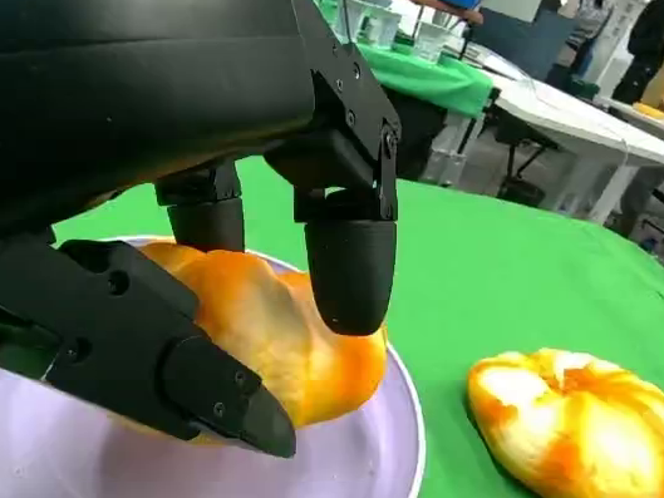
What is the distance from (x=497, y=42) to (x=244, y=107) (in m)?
1.61

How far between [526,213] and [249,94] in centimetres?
57.0

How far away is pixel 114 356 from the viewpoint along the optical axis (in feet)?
0.28

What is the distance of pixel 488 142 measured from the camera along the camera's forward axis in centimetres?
330.0

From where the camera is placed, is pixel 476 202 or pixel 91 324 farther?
pixel 476 202

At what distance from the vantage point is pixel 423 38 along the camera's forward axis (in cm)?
90.0

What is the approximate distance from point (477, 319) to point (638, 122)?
2290mm

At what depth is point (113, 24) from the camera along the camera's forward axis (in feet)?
0.20

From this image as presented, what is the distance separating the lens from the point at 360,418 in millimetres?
229

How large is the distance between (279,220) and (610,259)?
37.5cm

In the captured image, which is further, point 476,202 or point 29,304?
point 476,202

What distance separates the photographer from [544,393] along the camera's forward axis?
0.24 metres

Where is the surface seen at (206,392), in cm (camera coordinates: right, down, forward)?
(-2.5, 2.9, 9.8)

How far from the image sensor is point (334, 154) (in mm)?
119

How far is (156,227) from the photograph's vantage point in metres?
0.33

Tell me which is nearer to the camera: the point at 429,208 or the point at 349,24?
the point at 429,208

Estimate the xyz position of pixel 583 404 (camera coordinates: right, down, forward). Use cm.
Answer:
(11.6, 7.2, 22.7)

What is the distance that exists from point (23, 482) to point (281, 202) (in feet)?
0.97

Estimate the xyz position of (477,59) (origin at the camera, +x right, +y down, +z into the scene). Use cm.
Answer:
(36.4, -47.7, 125.1)

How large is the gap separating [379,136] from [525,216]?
1.623 feet

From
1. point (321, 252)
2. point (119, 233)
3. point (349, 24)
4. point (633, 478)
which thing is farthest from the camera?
point (349, 24)

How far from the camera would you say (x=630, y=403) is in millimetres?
228

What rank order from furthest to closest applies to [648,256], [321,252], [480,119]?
[480,119] → [648,256] → [321,252]
